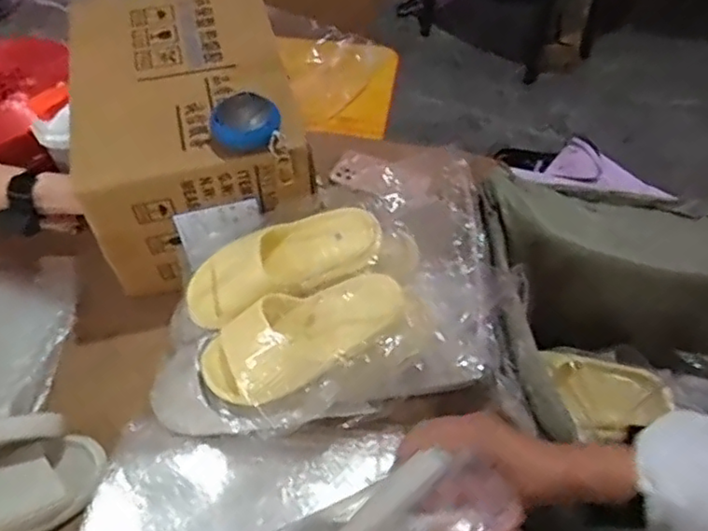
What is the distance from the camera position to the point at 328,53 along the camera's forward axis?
122.6 centimetres

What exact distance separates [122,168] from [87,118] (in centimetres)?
6.6

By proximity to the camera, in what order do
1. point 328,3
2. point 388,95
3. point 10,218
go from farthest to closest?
point 328,3 → point 388,95 → point 10,218

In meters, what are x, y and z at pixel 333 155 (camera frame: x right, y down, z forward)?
(-0.033, -0.179, 1.021)

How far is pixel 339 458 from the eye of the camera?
0.733 metres

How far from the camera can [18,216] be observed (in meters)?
0.875

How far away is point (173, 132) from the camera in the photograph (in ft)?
2.386

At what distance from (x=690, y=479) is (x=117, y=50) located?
2.624ft

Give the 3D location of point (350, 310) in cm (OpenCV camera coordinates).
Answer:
(-0.4, 5.0, 69.8)

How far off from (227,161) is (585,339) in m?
0.592

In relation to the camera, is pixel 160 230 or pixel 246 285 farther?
pixel 160 230

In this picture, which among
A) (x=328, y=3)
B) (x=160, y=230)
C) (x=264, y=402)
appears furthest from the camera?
(x=328, y=3)

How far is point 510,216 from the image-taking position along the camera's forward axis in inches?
35.76

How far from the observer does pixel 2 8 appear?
204.5 cm

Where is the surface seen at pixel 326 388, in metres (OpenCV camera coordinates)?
(-0.029, 0.128, 0.655)

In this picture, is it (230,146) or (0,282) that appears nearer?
(230,146)

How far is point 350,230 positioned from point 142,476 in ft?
1.196

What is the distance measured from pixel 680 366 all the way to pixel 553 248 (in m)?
0.253

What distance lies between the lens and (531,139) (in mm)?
1861

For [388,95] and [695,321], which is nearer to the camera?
[695,321]

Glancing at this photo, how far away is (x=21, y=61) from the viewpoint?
3.268ft

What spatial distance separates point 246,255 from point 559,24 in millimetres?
1574

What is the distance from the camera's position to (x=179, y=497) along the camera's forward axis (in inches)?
27.88
